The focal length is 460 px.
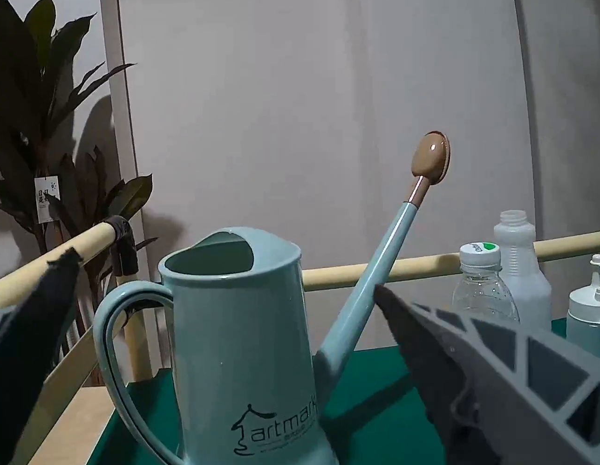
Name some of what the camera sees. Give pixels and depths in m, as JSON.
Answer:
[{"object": "pale blue watering can", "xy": [244, 361], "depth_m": 0.321}]

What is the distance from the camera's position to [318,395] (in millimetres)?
415

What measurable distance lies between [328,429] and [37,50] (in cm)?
109.8

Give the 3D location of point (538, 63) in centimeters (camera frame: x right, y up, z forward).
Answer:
(88.6, 60.2, 161.4)

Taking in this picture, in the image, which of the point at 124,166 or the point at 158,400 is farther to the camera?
the point at 124,166

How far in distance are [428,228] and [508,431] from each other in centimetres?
144.7

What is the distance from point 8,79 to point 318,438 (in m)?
1.08

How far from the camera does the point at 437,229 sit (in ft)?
4.84

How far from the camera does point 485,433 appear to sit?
3.19 inches

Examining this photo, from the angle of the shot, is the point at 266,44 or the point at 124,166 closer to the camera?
the point at 124,166

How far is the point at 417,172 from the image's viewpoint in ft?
1.63

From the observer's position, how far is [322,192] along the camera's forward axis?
159.3 cm

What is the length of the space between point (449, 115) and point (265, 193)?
651 mm

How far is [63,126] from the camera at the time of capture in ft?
4.11

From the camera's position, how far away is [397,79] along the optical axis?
1.37m

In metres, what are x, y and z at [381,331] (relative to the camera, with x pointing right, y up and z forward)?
(0.277, -0.338, 1.587)

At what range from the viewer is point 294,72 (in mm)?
1509
